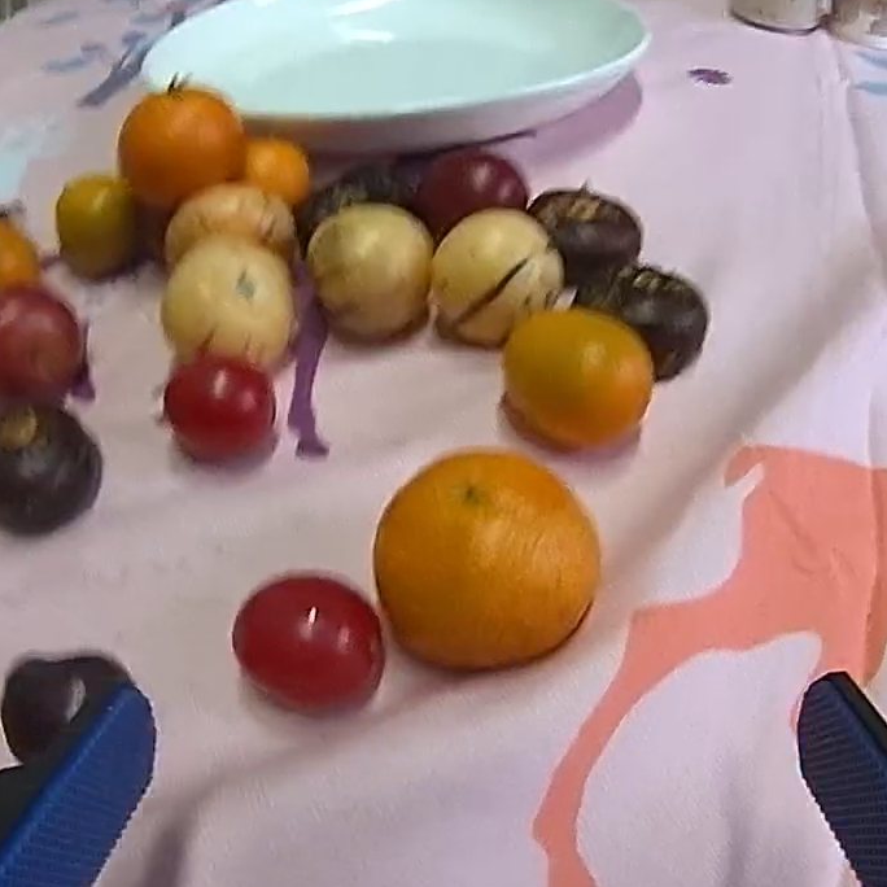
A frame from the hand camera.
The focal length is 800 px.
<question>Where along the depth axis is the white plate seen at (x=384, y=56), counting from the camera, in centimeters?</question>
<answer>About 40.0 cm.</answer>
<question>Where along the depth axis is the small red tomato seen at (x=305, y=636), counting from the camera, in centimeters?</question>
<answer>About 15.7 cm.</answer>
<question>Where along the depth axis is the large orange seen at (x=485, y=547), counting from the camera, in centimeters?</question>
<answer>About 15.1 cm.</answer>
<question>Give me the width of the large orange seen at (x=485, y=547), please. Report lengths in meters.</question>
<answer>roughly 0.045 m</answer>
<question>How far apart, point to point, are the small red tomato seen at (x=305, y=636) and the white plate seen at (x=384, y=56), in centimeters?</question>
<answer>Around 35.5 cm, point to point.</answer>
